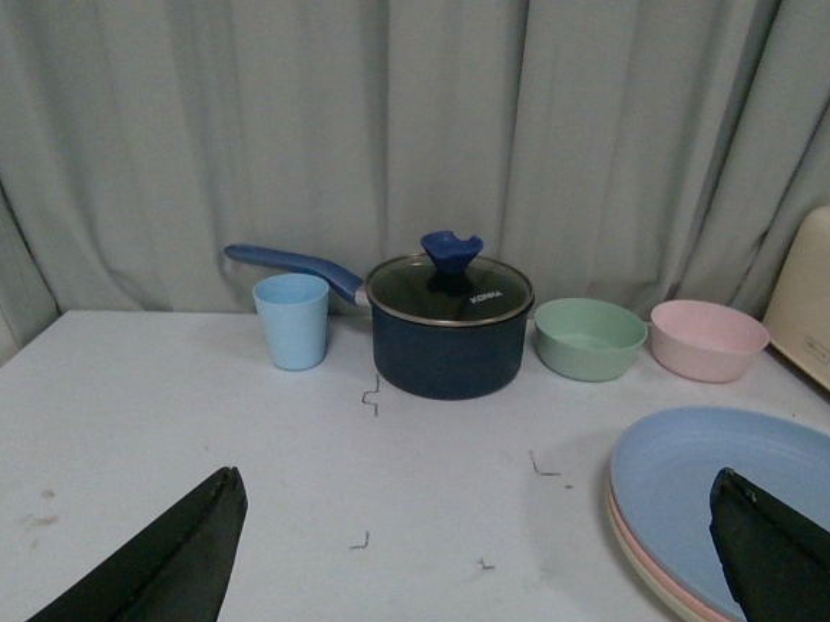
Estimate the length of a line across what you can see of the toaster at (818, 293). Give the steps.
Physical size ≈ 18.3 cm
Endpoints: (818, 208), (818, 383)
Size in the image = 383 − 208 = 175 px
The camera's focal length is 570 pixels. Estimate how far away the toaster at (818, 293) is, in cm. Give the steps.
Distance = focal length × physical size / size in the image = 570 × 18.3 / 175 = 59.6 cm
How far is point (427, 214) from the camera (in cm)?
61.2
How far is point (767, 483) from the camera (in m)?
0.45
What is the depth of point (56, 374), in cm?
59.6
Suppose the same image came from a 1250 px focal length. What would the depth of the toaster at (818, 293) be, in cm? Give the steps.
Distance = focal length × physical size / size in the image = 1250 × 18.3 / 175 = 130.7 cm
